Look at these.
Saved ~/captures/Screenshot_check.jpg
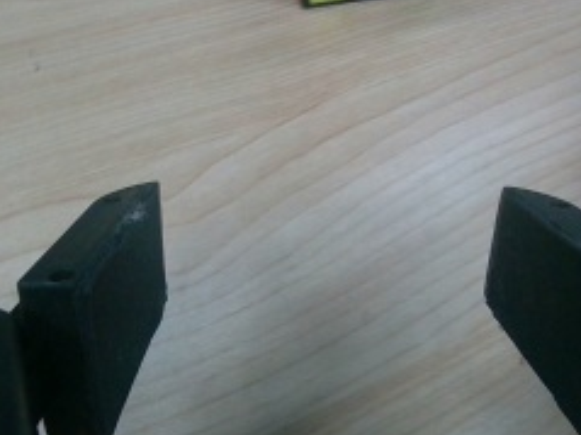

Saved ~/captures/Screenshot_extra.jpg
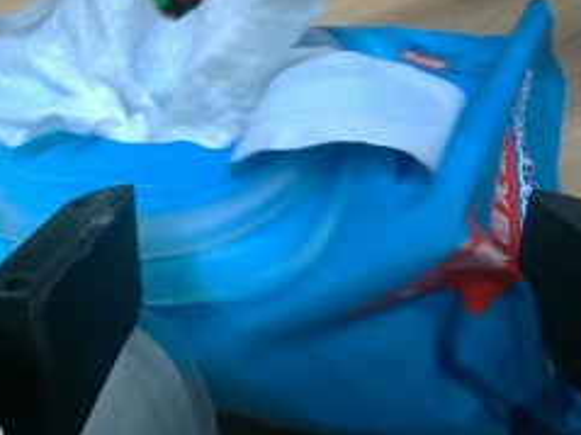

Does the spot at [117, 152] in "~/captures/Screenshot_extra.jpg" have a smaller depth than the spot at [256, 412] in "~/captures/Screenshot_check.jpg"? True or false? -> True.
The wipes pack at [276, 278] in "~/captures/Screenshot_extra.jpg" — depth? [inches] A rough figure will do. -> 4 in.
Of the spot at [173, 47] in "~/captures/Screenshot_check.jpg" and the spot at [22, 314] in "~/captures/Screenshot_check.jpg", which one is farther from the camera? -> The spot at [173, 47] in "~/captures/Screenshot_check.jpg".
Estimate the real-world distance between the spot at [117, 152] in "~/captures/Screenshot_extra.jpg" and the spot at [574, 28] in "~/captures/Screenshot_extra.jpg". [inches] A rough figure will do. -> 8 in.
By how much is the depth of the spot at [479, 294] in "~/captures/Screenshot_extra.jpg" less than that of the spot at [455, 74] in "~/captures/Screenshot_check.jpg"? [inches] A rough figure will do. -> 4 in.
